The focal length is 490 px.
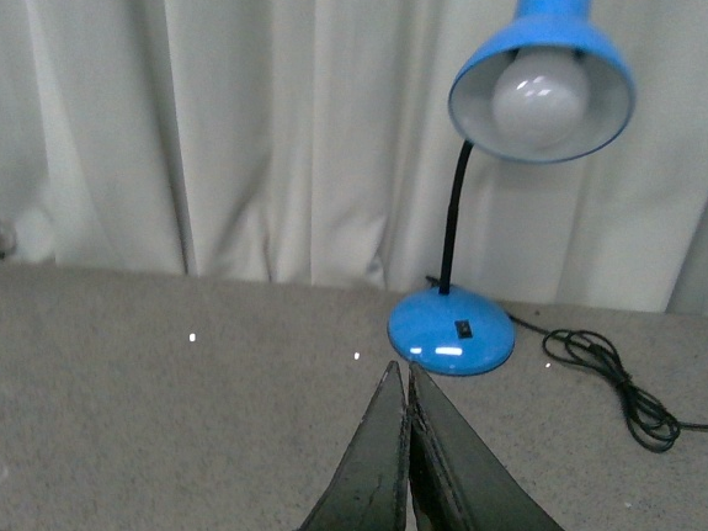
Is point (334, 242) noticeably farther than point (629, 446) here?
Yes

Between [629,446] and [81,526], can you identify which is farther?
[629,446]

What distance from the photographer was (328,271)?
635mm

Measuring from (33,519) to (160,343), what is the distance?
0.691 ft

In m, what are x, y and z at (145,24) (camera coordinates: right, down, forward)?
(-0.226, -0.262, 0.525)

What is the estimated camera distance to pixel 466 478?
69 millimetres

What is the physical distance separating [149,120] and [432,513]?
0.586 meters

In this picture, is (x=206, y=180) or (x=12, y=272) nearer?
(x=206, y=180)

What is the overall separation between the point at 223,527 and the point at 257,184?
39.5 centimetres

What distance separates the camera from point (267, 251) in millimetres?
664

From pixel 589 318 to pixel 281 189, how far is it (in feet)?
1.341

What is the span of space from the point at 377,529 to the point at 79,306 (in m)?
0.659

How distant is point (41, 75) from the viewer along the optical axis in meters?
0.554

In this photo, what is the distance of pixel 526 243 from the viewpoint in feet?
1.891

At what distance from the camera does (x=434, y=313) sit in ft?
1.812

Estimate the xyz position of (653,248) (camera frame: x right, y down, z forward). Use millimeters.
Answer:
(343, -20, 560)

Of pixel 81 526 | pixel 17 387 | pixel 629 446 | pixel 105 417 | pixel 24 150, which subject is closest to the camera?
pixel 81 526

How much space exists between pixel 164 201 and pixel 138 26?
0.203m

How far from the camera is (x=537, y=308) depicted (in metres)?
0.605

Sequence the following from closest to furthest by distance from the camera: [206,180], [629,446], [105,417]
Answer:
[629,446] < [105,417] < [206,180]

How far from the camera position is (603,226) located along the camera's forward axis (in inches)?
22.38

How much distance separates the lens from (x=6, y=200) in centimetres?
70.6

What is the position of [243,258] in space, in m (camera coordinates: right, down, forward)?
(-0.150, -0.010, 0.665)
